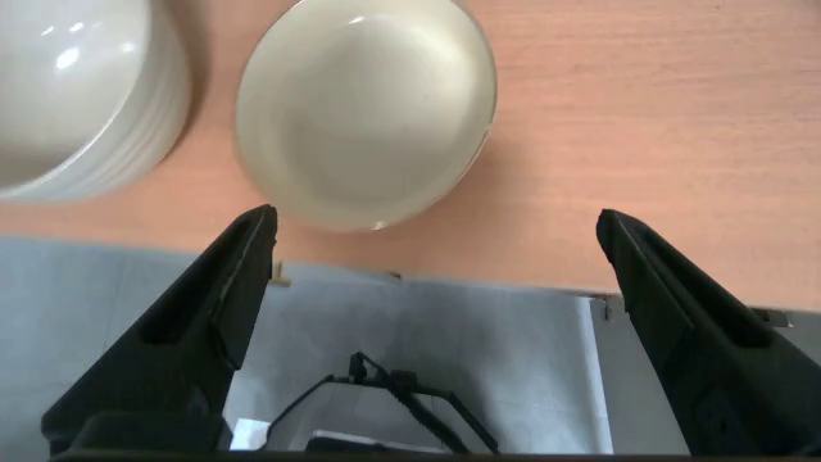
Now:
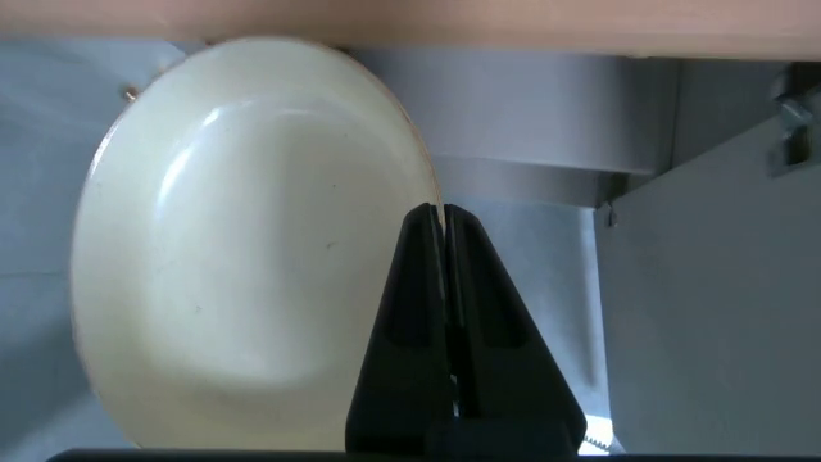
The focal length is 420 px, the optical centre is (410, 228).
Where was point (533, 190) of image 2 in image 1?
hidden
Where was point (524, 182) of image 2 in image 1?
hidden
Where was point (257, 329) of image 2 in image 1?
out of view
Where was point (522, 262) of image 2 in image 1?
[530, 345]
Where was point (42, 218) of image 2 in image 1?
[79, 333]
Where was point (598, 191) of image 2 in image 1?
hidden
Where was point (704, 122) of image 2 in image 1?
hidden
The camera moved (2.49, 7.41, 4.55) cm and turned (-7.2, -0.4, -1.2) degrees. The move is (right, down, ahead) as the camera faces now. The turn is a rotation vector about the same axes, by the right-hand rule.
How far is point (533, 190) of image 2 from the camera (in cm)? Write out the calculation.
In image 1: hidden, so can't triangulate
Depth by eye ≈ 78.0 cm
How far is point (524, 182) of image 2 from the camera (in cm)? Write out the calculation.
In image 1: hidden, so can't triangulate
Depth by eye ≈ 78.3 cm
